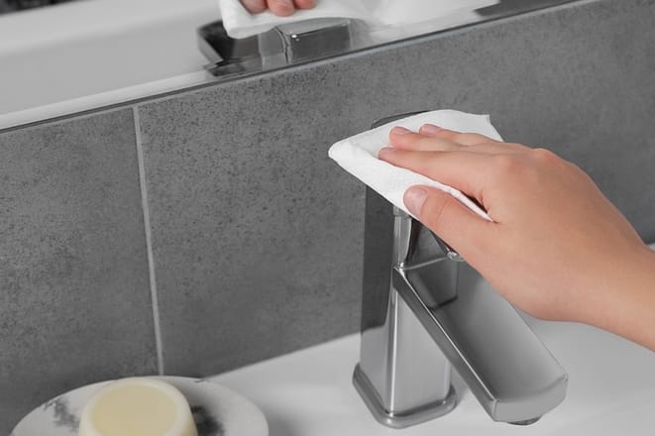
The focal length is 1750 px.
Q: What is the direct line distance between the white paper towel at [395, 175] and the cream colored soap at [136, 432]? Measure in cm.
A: Close to 19 centimeters.
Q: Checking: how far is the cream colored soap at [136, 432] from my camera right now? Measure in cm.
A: It's about 89 centimeters away.
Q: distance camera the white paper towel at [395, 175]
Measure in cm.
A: Around 83 centimeters.
